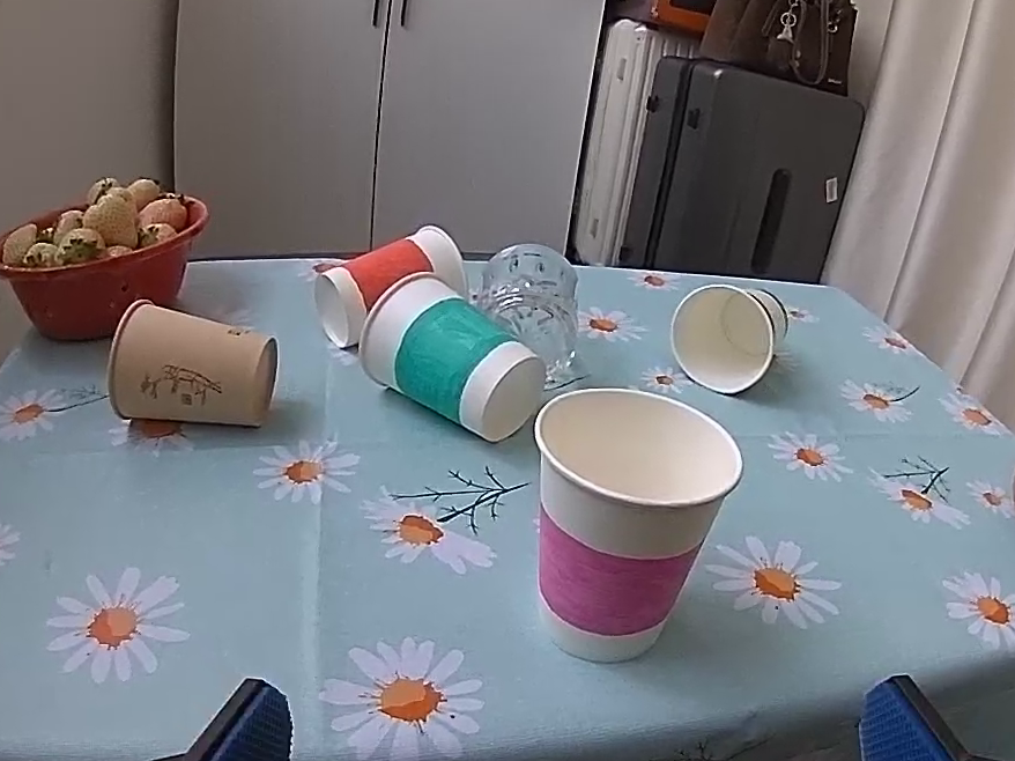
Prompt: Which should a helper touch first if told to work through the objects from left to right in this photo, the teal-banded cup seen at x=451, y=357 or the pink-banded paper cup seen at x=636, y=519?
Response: The teal-banded cup.

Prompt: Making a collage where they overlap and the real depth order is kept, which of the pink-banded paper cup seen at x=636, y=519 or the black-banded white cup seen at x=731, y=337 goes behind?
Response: The black-banded white cup.

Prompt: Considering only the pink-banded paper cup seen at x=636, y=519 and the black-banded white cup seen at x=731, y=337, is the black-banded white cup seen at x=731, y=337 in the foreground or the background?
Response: The background.

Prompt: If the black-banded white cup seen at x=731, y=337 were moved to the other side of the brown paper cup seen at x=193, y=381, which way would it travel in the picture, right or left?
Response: Left.

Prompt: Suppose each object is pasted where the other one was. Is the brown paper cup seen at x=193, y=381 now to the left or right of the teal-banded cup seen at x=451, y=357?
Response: Right.

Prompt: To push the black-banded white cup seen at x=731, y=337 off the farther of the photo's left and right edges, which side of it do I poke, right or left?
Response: Right.

